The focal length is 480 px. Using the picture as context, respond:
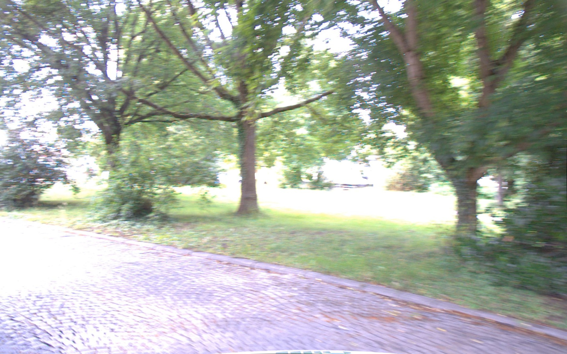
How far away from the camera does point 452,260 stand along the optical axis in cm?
741

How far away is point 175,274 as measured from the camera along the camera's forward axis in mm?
7039

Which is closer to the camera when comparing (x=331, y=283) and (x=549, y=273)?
(x=549, y=273)

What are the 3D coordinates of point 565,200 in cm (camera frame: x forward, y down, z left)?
(537, 29, -312)

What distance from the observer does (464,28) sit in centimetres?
432

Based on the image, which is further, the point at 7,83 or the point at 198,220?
the point at 7,83

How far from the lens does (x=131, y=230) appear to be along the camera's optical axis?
11415mm

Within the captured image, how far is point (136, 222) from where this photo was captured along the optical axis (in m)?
12.1

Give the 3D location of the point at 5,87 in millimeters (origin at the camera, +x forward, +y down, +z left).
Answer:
(15330, -2667, 9079)

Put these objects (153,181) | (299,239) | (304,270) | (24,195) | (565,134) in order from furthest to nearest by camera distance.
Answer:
1. (24,195)
2. (153,181)
3. (299,239)
4. (304,270)
5. (565,134)

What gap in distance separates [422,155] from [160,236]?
20.3 feet

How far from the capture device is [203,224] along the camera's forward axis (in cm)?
1218

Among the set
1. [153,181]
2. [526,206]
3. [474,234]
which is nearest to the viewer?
[526,206]

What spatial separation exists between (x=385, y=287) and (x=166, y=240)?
5.37 metres

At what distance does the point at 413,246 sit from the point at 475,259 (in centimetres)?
280

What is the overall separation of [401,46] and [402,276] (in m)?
3.28

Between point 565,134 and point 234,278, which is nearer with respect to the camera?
point 565,134

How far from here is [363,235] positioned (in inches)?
440

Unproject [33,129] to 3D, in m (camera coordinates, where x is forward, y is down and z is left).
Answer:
(15.25, -1.36, 8.15)

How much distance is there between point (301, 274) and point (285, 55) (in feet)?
13.0

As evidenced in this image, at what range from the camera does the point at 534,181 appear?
21.9 feet

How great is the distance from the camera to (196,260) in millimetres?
7919

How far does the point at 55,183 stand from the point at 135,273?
10.7 m
